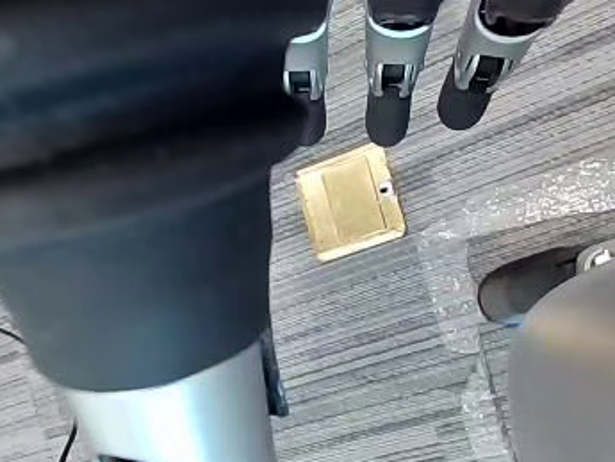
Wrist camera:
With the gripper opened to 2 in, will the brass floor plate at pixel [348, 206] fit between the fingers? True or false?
False
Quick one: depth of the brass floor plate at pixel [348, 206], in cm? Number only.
61.2
